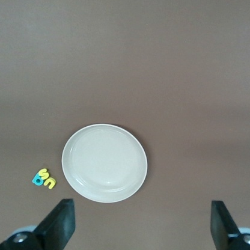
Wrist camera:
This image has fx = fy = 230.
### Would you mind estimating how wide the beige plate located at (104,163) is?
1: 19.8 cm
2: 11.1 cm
1

